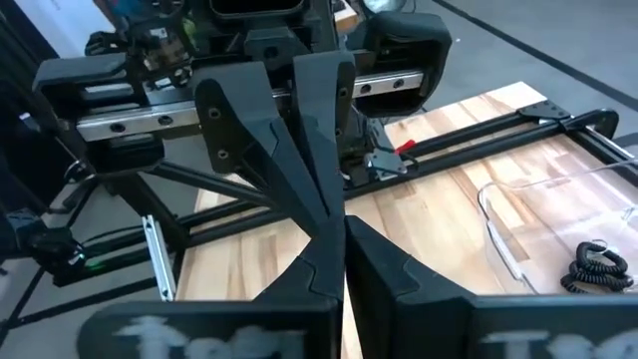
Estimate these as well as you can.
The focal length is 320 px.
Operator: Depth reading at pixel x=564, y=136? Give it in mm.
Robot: 555 millimetres
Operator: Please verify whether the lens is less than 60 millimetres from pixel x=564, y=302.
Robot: yes
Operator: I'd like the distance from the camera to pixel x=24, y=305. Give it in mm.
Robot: 1793 millimetres
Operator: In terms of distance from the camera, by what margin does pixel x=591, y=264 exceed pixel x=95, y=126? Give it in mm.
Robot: 231 millimetres
